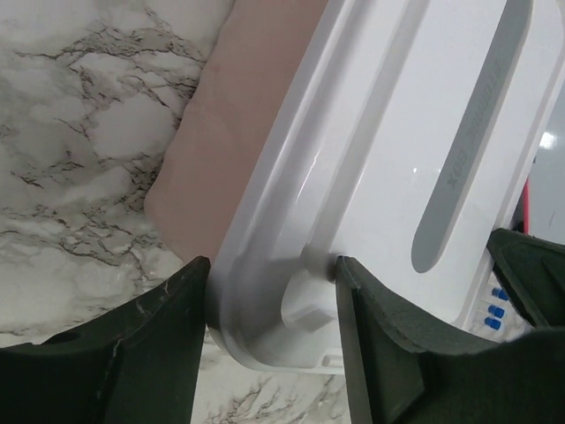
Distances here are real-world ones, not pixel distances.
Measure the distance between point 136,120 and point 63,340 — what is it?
20.1 centimetres

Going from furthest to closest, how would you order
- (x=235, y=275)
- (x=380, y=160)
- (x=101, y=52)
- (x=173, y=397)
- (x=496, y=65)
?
1. (x=101, y=52)
2. (x=496, y=65)
3. (x=380, y=160)
4. (x=235, y=275)
5. (x=173, y=397)

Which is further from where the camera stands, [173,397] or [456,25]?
[456,25]

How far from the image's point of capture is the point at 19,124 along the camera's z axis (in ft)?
0.702

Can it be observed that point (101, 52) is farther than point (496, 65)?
Yes

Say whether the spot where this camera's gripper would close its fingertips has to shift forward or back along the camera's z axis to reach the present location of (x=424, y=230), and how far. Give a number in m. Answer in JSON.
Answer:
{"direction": "forward", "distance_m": 0.044}

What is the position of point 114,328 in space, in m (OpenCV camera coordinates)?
(-0.035, 0.024, 0.079)

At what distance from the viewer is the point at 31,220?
226 millimetres

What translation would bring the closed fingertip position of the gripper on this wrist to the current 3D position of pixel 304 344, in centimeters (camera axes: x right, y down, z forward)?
(1.2, 3.3, 0.6)

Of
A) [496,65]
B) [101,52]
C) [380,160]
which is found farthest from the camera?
[101,52]

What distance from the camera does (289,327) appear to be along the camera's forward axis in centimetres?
14.7

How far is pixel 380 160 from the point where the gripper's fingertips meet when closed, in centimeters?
6.1

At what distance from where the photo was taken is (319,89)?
13.6 centimetres

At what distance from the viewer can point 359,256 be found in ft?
0.539

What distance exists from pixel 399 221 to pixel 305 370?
0.079 m

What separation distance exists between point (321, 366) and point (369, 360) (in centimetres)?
8.3

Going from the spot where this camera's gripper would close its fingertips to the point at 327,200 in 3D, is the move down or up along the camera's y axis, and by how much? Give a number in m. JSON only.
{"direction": "up", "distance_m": 0.025}

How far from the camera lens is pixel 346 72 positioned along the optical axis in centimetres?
13.6

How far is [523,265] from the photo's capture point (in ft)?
0.794

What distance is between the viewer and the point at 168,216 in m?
0.237

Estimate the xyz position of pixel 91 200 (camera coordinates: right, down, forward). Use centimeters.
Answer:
(-12.0, -0.7, 24.3)

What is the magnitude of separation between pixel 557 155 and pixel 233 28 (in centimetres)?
54.9

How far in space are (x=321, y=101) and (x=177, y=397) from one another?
0.339 feet

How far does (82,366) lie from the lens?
0.182ft

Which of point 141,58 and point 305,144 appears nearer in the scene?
point 305,144

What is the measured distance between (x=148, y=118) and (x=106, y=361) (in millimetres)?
218

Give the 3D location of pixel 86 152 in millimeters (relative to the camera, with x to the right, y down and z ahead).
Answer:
(-120, -36, 236)
